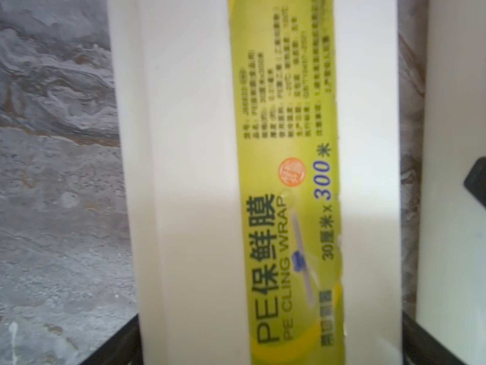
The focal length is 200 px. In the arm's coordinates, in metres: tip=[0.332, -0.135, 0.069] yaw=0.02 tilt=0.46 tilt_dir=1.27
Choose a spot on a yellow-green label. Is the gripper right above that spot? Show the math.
Yellow-green label: at (283, 42)
Where the gripper would land: (257, 257)
Gap right in the image ≈ 0.000 m
Gap up in the image ≈ 0.091 m
Image right, in the arm's axes = (cos(yaw), sin(yaw)) = (cos(0.02), sin(0.02)) = (1.000, 0.020)
Image up, in the arm's axes = (-sin(yaw), cos(yaw)) = (-0.020, 1.000)
Move = gap right × image right + gap up × image up = 0.000 × (1.000, 0.020) + 0.091 × (-0.020, 1.000) = (-0.002, 0.091) m
Goal = tip + move = (0.332, -0.135) + (-0.002, 0.091) = (0.330, -0.044) m
Length of the move = √((-0.002)² + 0.091²) = 0.091 m
Lined up (within 0.02 m)? 0.091 ≥ 0.02, so no
